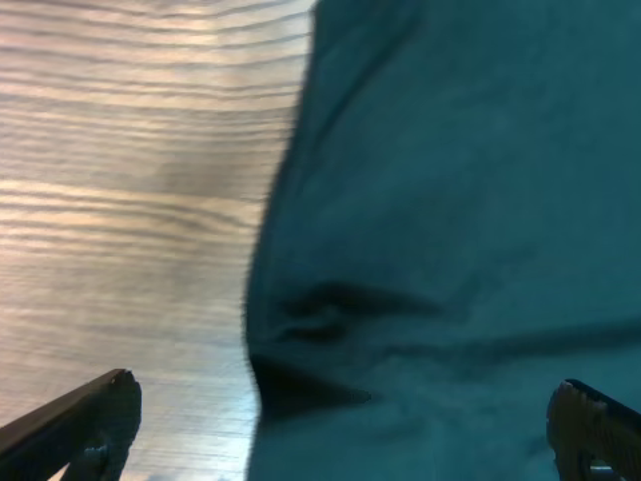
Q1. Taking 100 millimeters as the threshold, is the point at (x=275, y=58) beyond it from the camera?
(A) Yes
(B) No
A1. (A)

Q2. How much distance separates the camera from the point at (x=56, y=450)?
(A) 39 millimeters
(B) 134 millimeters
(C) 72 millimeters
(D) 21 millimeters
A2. (C)

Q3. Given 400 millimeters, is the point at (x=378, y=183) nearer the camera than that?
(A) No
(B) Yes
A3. (B)

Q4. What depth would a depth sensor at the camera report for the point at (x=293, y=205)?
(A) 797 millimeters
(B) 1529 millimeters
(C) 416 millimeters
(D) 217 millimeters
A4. (D)

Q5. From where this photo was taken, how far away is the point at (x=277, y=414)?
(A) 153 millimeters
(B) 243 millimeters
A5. (B)

